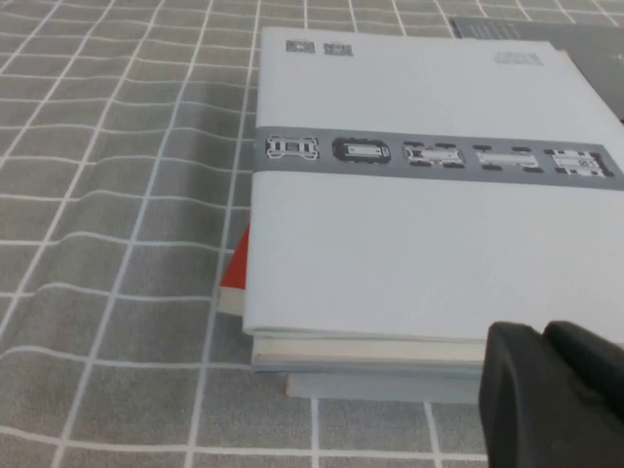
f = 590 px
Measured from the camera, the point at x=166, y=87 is 47.1 cm away.
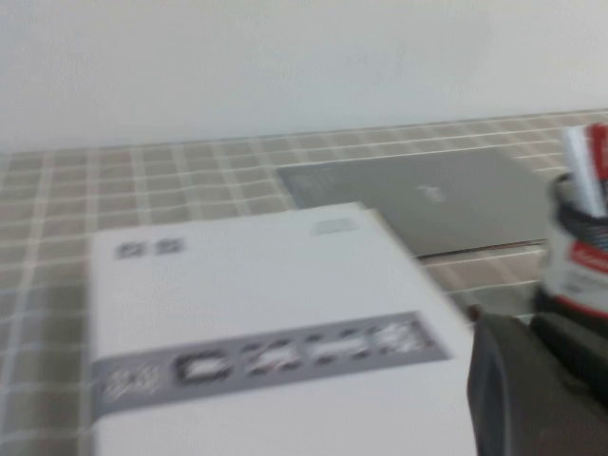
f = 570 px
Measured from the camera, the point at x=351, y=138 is 74.6 cm away.
